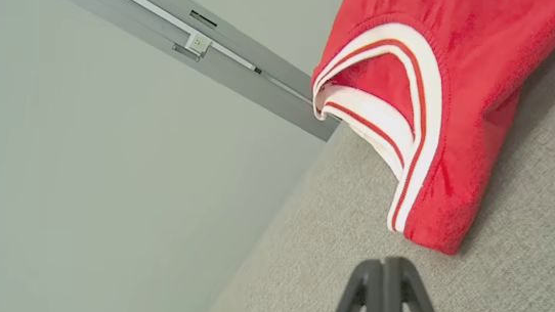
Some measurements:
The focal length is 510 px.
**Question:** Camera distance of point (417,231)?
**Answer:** Approximately 7.9 inches.

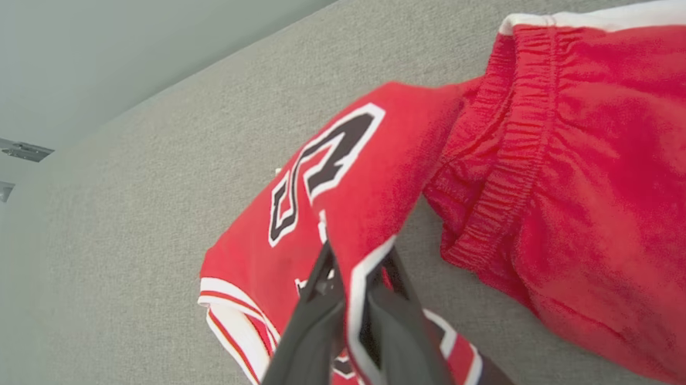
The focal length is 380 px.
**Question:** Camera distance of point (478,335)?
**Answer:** Approximately 6.5 inches.

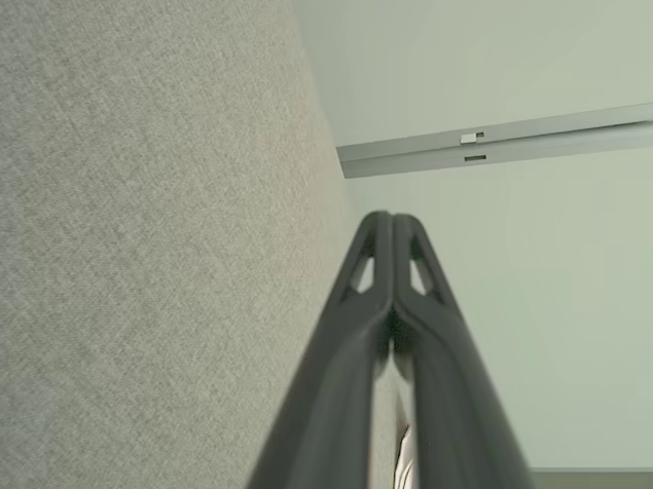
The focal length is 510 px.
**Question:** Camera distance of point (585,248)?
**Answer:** Approximately 32.5 inches.

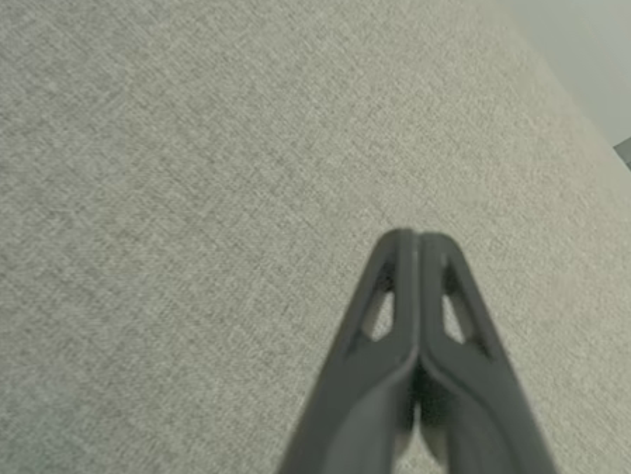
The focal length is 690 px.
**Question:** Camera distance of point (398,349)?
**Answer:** Approximately 3.0 inches.

